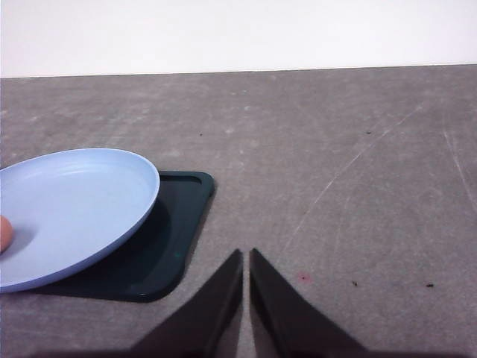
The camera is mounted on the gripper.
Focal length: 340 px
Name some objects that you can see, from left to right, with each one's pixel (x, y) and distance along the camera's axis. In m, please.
1. orange round object: [6, 228], 0.276 m
2. light blue plate: [66, 211], 0.326 m
3. black tray: [154, 260], 0.272 m

